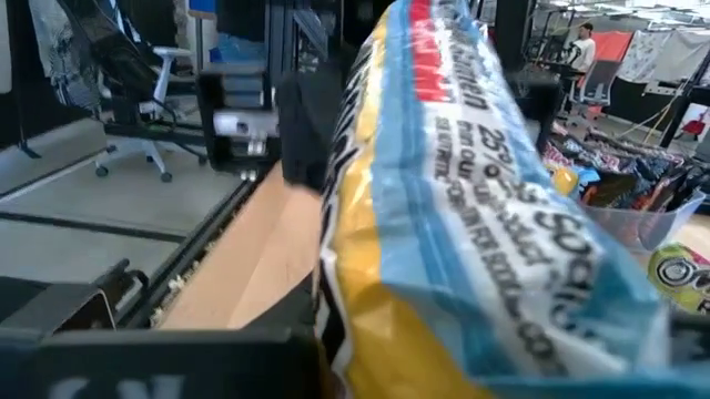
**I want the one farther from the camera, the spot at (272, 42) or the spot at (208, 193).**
the spot at (208, 193)

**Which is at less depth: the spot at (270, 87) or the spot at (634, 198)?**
the spot at (270, 87)

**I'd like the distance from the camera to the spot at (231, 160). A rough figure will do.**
about 0.20 m

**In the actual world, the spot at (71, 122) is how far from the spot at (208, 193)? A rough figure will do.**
about 1.44 m

